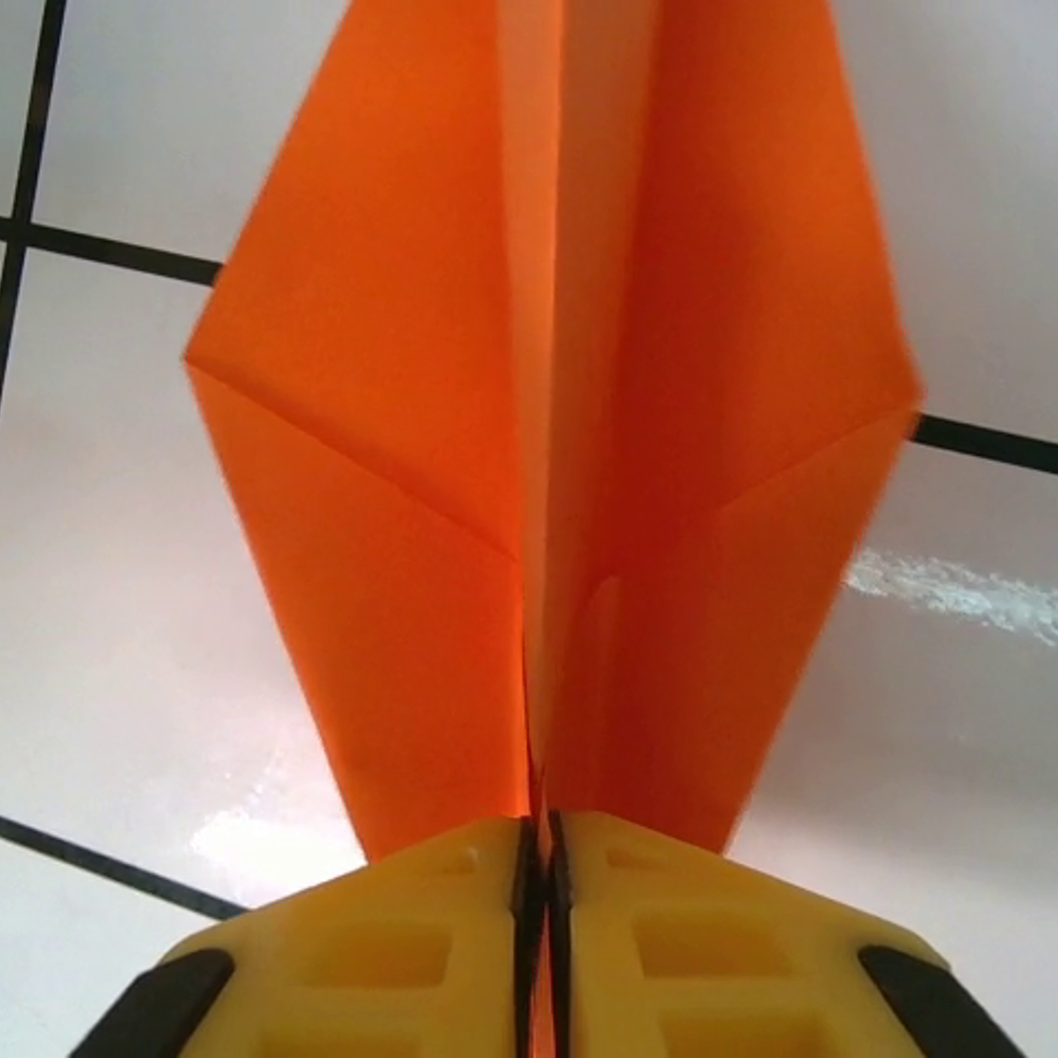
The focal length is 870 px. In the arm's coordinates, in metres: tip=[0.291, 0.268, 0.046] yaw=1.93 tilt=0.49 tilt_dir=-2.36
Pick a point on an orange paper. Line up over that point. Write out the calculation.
Orange paper: at (607, 497)
Where the gripper would land: (568, 808)
Gap right in the picture ≈ 0.005 m
Gap up in the picture ≈ 0.039 m
Picture right, in the arm's axes = (cos(yaw), sin(yaw)) = (cos(1.93), sin(1.93)) = (-0.352, 0.936)
Picture up, in the arm's axes = (-sin(yaw), cos(yaw)) = (-0.936, -0.352)
Move = gap right × picture right + gap up × picture up = 0.005 × (-0.352, 0.936) + 0.039 × (-0.936, -0.352) = (-0.038, -0.009) m
New position = tip + move = (0.291, 0.268) + (-0.038, -0.009) = (0.253, 0.259) m
Distance to move = √((-0.038)² + (-0.009)²) = 0.039 m
Lined up before moving (within 0.02 m)? 0.039 ≥ 0.02, so no
